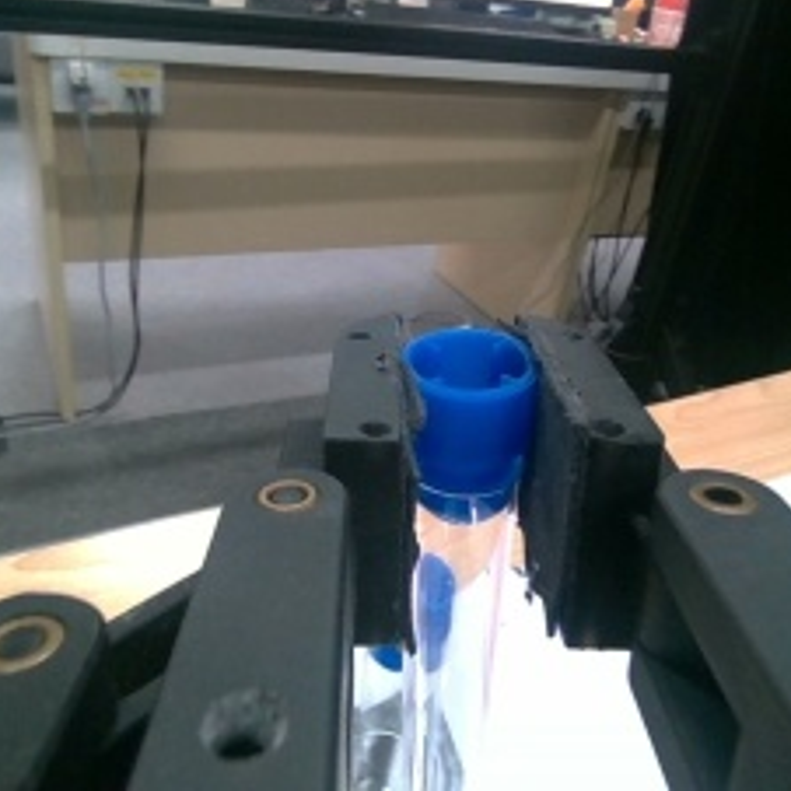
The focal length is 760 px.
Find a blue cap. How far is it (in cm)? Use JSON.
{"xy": [470, 362], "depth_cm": 10.6}
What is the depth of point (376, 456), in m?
0.08
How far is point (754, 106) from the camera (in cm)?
126.9
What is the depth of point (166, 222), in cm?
140.4
